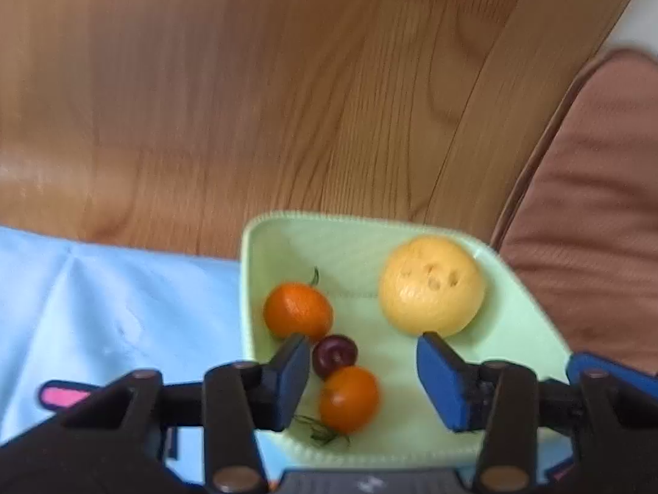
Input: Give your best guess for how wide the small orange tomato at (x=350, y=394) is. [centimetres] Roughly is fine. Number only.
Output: 3
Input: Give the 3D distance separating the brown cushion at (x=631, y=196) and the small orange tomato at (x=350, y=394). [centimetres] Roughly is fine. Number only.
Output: 33
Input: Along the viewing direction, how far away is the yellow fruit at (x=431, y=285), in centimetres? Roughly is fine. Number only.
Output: 26
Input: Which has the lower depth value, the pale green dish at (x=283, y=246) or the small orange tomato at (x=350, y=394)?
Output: small orange tomato
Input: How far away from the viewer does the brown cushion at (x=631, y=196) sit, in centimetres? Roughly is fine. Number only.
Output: 38
